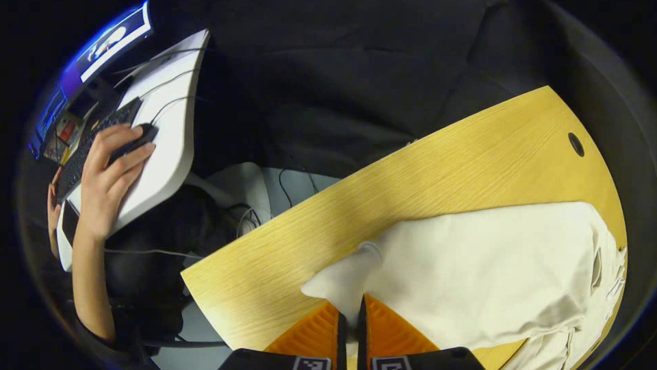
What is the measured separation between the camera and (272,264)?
169 millimetres

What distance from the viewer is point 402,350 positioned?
0.209 feet

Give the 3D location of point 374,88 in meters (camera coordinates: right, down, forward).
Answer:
(0.140, -0.374, 0.661)

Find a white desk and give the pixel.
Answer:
(159, 142)

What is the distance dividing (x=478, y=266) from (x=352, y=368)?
15.2cm

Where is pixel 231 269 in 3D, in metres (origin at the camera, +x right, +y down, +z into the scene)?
(-0.089, 0.082, 0.169)

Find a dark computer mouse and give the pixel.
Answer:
[133, 142]

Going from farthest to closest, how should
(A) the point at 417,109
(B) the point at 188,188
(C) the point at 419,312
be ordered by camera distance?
(A) the point at 417,109
(B) the point at 188,188
(C) the point at 419,312

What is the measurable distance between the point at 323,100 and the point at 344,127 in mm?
171

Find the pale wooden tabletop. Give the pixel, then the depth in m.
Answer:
[439,169], 0.193 m

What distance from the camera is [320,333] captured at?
0.085 metres

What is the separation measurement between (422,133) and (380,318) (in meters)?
0.919

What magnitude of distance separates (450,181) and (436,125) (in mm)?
767

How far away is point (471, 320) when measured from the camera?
126mm

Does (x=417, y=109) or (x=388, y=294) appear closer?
(x=388, y=294)

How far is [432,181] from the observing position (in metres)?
0.189

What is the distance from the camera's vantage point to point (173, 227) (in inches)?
15.43

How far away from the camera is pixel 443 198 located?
0.601 ft

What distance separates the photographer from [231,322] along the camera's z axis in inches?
5.97
